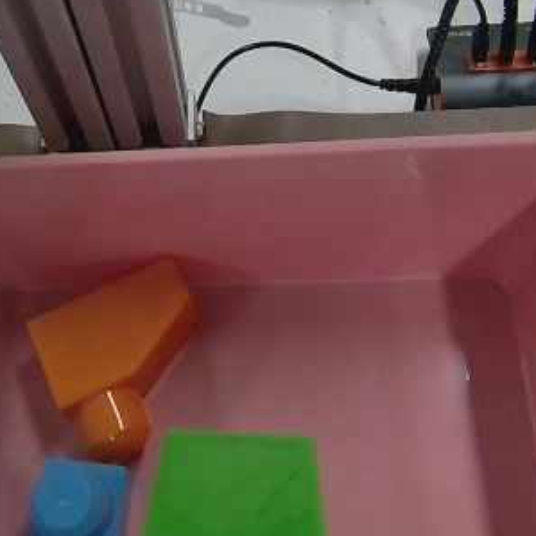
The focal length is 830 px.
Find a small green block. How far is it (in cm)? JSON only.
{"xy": [233, 524], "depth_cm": 13.6}
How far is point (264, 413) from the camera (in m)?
0.327
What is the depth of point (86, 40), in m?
0.294
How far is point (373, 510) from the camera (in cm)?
30.6
